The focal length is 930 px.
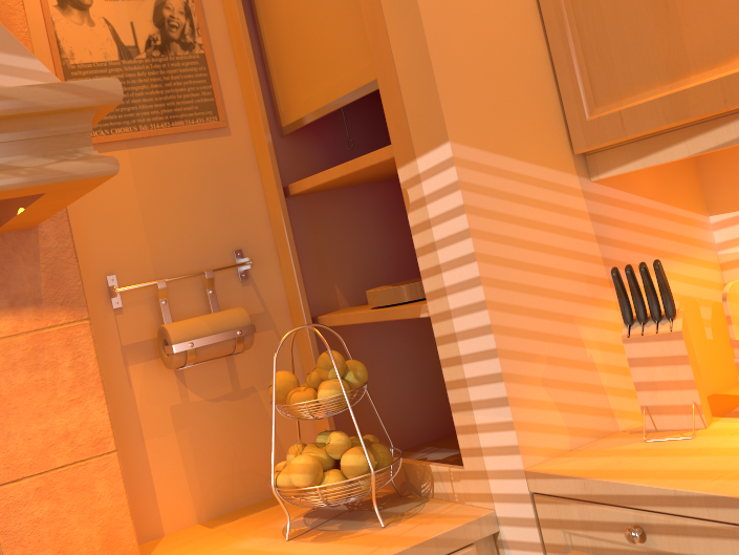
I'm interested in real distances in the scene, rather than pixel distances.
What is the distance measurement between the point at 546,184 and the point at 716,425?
1.61 ft

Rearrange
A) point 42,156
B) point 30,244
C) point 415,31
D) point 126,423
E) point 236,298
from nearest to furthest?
point 42,156, point 415,31, point 30,244, point 126,423, point 236,298

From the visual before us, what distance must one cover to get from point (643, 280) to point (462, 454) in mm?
443

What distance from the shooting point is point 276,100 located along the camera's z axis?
2.15 metres

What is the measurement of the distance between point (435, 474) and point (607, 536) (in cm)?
42

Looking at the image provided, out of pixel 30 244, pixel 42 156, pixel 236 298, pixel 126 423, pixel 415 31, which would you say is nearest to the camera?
pixel 42 156

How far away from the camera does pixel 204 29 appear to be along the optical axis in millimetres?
2096

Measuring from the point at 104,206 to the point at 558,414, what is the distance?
1.01m

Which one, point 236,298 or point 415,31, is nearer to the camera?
point 415,31

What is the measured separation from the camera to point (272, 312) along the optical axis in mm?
2132

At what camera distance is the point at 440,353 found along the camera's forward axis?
1.70 meters

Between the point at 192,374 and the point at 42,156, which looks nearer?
the point at 42,156

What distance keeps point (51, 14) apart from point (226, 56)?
0.41 metres

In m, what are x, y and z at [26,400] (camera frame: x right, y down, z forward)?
(-0.63, 0.22, 1.68)

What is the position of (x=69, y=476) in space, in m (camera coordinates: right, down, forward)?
(-0.56, 0.37, 1.71)

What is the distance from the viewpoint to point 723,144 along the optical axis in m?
1.48

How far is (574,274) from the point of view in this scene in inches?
66.2

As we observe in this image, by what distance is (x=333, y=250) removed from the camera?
2233 millimetres

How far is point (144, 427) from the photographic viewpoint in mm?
1946

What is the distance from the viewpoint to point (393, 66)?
5.39 ft

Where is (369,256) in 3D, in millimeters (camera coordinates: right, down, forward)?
(-1, -52, 2286)

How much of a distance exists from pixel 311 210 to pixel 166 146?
15.2 inches
